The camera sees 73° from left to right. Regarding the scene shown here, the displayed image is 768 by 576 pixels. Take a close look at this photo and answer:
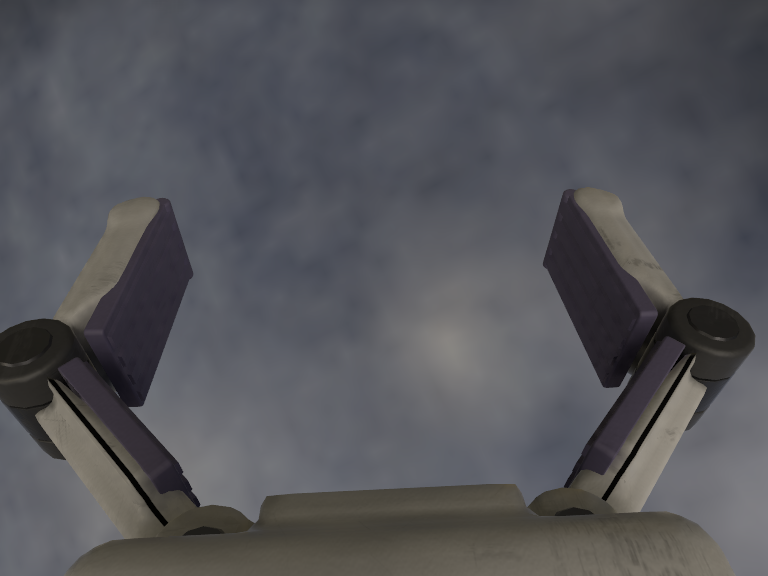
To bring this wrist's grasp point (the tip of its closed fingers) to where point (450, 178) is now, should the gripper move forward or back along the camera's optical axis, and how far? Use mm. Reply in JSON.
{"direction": "forward", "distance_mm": 363}

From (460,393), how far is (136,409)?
0.363 meters

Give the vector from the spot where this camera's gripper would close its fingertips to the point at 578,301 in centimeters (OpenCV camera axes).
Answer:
(5.0, 1.8, -1.3)

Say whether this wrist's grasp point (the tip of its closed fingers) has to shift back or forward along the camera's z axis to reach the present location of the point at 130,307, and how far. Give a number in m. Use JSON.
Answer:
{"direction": "back", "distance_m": 0.033}

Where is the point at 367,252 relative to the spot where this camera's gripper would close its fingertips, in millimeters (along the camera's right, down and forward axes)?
(-13, -20, 381)

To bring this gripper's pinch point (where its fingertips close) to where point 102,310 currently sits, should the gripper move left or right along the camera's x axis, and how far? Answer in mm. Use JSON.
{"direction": "left", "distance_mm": 49}

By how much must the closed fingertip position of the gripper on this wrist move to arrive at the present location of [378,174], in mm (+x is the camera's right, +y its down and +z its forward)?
(-2, -99, 383)

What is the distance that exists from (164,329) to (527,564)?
0.313ft

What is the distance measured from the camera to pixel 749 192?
432mm

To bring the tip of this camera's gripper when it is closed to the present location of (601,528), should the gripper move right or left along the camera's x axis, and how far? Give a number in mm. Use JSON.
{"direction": "right", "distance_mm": 27}

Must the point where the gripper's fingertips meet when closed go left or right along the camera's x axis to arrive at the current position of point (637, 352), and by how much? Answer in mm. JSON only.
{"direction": "right", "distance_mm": 55}

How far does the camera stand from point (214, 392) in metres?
0.553

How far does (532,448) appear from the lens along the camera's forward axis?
0.465 meters

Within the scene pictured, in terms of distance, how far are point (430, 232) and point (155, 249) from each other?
40.1 cm

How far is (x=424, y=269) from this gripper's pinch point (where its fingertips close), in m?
0.368

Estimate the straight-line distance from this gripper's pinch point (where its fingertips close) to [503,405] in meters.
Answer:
0.378

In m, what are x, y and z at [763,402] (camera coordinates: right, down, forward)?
(0.310, 0.093, 0.421)

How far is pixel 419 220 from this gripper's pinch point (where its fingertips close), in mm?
375

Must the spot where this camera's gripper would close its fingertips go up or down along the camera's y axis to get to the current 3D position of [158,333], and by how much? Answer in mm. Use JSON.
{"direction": "down", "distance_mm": 25}

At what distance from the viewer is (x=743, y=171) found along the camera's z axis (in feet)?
1.424
